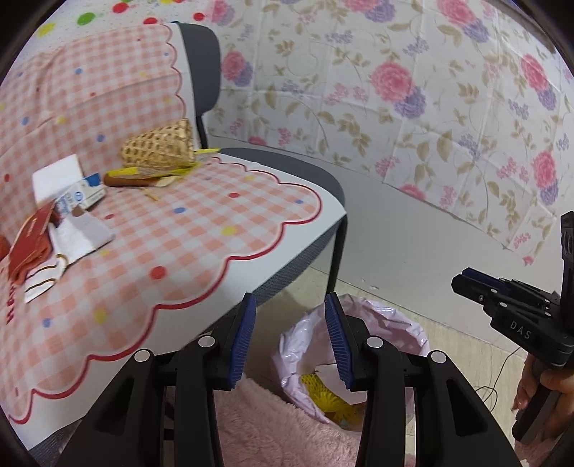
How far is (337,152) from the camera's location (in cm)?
56.1

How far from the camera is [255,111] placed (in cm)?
59.9

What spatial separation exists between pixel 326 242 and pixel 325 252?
51.2 centimetres

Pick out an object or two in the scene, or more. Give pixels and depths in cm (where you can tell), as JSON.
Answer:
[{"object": "red wrapper", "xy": [28, 240]}, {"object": "woven basket cone", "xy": [157, 147], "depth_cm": 30.0}, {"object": "cable", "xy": [498, 374]}, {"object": "pink fluffy rug", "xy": [280, 427], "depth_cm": 17.5}]

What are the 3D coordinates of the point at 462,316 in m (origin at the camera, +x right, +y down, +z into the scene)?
(0.651, 0.268, 0.608)

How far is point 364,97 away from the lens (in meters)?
0.44

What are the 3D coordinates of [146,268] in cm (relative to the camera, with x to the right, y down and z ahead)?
(-12.2, 2.0, 16.2)

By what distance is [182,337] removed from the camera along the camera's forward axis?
14.0 centimetres

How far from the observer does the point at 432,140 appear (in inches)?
16.24

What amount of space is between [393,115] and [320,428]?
24.35 inches

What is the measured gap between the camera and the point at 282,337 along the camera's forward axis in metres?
0.34

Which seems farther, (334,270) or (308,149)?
(308,149)

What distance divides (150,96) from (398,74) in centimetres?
54.9

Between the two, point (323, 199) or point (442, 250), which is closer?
point (323, 199)

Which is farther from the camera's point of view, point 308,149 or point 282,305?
point 282,305

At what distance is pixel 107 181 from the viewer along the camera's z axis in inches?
10.68

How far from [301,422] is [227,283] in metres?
0.18

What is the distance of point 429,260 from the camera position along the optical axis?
58.3 cm
